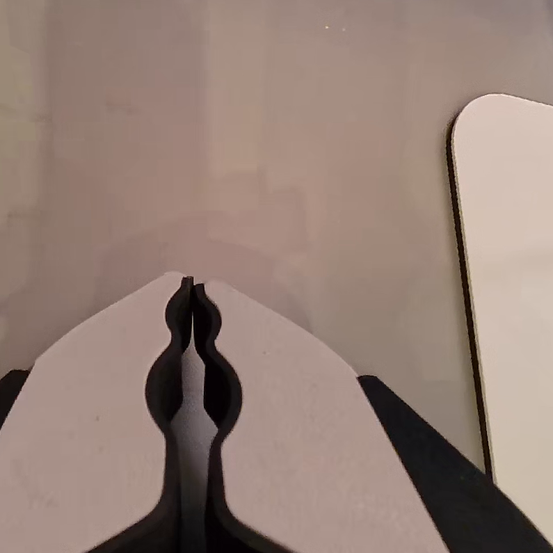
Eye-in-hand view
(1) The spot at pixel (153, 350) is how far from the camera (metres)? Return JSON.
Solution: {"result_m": 0.098}
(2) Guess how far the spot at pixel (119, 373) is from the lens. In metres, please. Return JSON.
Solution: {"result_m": 0.091}
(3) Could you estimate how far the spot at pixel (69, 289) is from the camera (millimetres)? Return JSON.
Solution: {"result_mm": 141}
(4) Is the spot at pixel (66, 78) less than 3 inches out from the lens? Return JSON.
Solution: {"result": false}
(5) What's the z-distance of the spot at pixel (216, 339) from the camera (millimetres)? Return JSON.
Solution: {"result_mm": 103}
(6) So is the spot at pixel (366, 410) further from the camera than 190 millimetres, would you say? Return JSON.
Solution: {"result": false}
